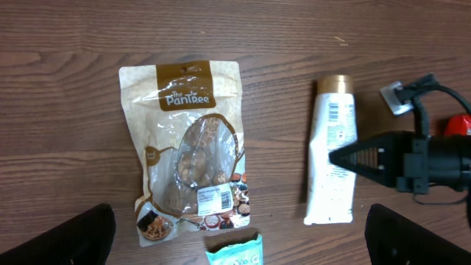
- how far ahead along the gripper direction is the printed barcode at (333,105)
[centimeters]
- 24.4 centimetres in the pointing direction.
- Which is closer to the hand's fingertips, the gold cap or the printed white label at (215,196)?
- Looks like the printed white label.
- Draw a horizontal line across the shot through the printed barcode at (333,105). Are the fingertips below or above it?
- In the shot, the fingertips are below the printed barcode at (333,105).
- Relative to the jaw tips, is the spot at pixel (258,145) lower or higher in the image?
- The spot at pixel (258,145) is higher in the image.
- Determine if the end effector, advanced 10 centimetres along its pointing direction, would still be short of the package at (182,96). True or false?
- True
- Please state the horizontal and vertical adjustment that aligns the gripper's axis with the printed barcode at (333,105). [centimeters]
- The sideways and vertical offset from the gripper's axis to the printed barcode at (333,105) is 13.4 centimetres to the right and 3.9 centimetres down.
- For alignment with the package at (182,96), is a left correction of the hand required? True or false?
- True
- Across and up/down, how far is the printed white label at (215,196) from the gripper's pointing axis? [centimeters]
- Move the gripper 2.8 centimetres to the left and 14.1 centimetres down.
